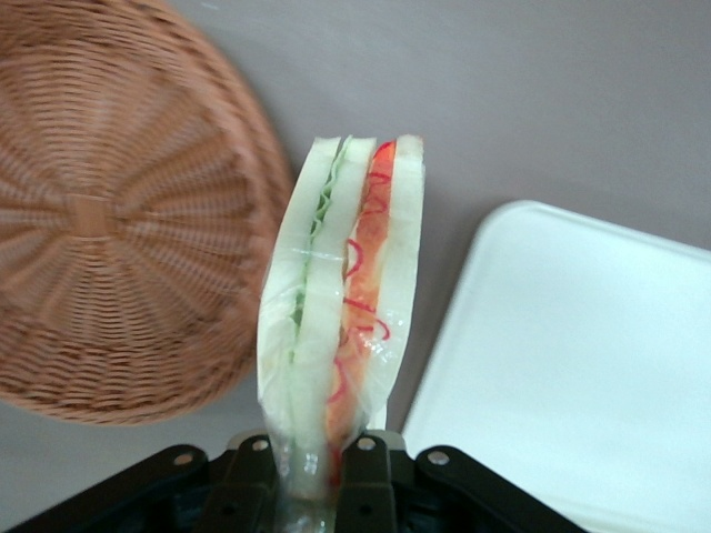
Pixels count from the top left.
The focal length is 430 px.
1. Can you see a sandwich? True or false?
True.
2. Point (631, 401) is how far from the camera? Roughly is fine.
352 mm.
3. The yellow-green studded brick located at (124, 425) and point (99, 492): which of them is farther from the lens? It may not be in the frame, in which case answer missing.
missing
